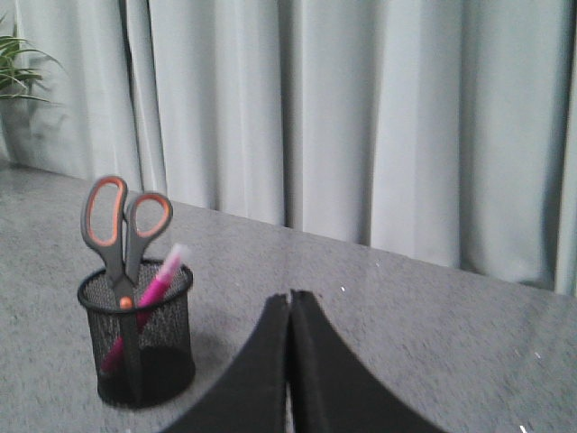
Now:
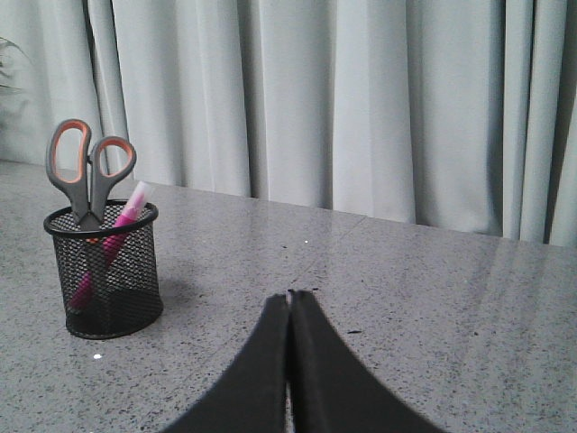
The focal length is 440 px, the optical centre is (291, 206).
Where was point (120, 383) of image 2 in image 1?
out of view
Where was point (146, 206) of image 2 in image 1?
[182, 268]
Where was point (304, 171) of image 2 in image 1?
[341, 204]
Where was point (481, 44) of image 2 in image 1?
[542, 84]
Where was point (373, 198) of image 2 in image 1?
[414, 239]
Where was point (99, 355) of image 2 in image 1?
[130, 430]
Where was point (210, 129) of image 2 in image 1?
[246, 156]
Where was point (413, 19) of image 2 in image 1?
[466, 53]
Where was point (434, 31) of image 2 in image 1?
[489, 66]
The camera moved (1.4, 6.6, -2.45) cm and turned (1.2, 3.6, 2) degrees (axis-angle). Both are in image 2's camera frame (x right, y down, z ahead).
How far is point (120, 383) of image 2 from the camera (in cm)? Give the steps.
In image 1: out of view, so can't triangulate
Depth by eye ≈ 31.7 cm
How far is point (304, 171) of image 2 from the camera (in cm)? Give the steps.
In image 1: (341, 204)
Lens distortion: small
With the camera's turn undone = (341, 204) rotated by (-1.2, -3.6, -2) degrees = (313, 212)
Disparity in y = 212 − 171 = 41 px
Pixels from centre = 212 − 206 = 6 px
Depth = (focal length × move down − pixels from centre × move ahead) ÷ disparity = (440 × 6.6 − 6 × (-2.45)) ÷ 41 = (2904 − (-14.7)) ÷ 41 = 2918.7 ÷ 41 = 71.2 cm
